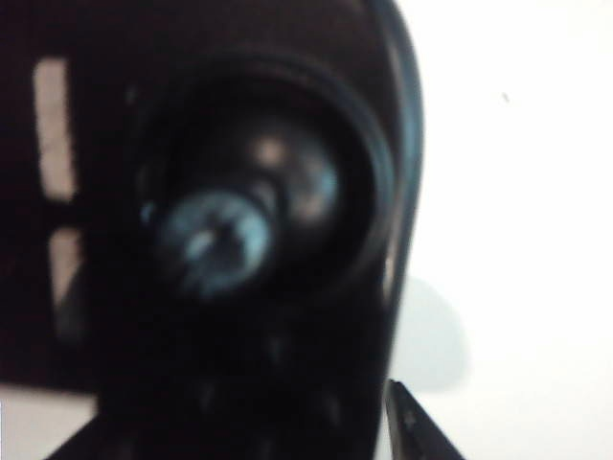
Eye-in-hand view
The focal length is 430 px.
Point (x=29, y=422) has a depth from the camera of 13.8 centimetres.
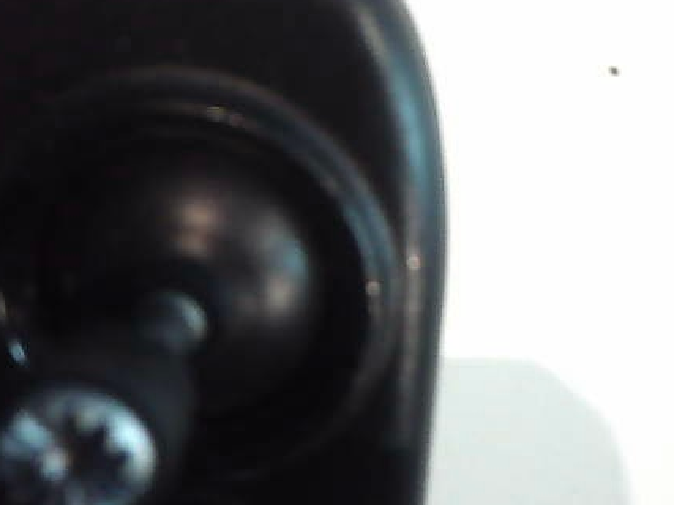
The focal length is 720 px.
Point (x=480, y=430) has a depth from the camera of 10.4 centimetres.
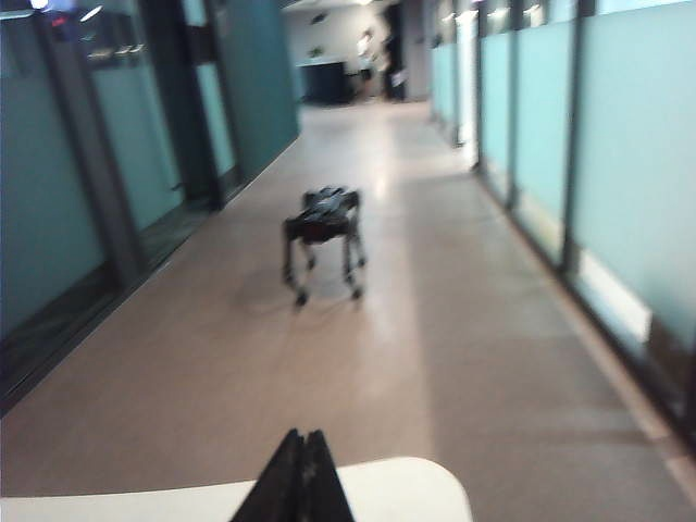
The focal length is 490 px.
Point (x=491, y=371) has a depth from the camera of 186.2 centimetres.
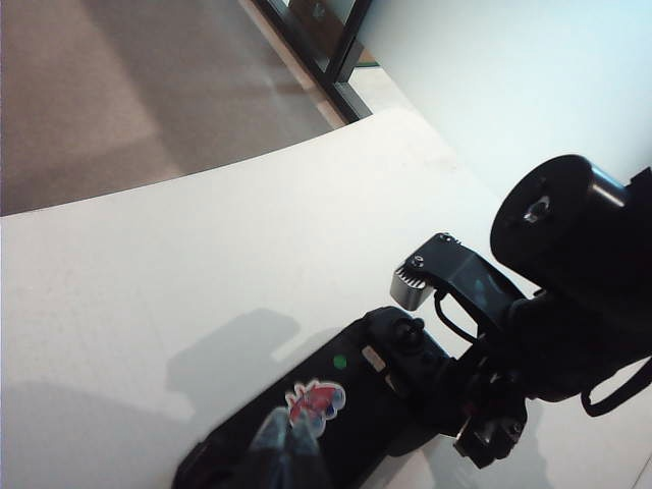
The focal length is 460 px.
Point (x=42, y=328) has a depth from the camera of 30.1 centimetres.
